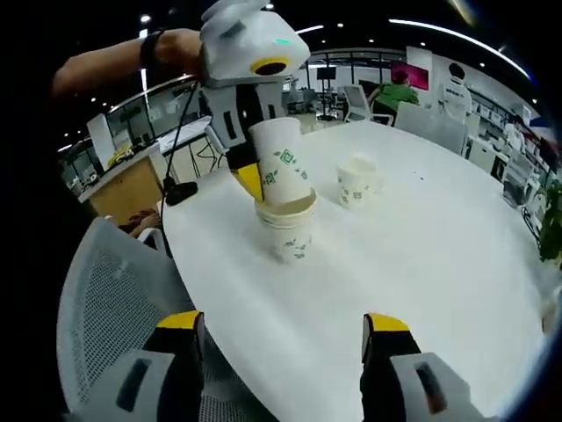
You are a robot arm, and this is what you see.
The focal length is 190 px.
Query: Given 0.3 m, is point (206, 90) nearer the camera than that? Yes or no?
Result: Yes.
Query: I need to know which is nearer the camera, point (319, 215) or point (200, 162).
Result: Point (319, 215).
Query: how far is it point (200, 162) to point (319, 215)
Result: ~2.594 m.
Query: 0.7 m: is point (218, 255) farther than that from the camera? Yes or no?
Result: No.
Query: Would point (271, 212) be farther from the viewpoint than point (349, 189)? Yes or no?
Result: No.
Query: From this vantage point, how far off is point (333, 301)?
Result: ~0.217 m.
